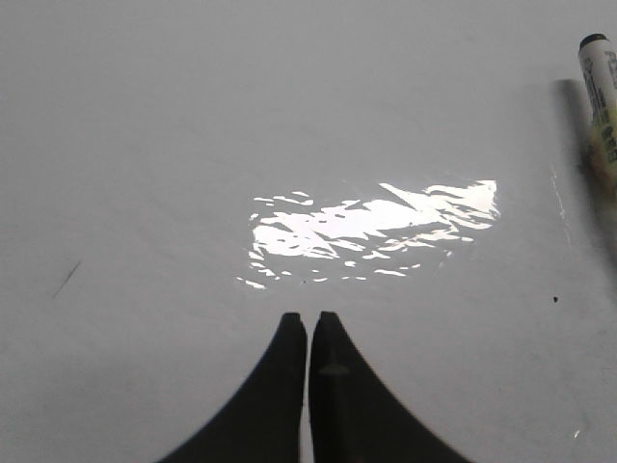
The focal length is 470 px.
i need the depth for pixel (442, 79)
0.250 m
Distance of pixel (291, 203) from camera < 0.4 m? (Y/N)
Y
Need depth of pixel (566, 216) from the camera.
0.217 m
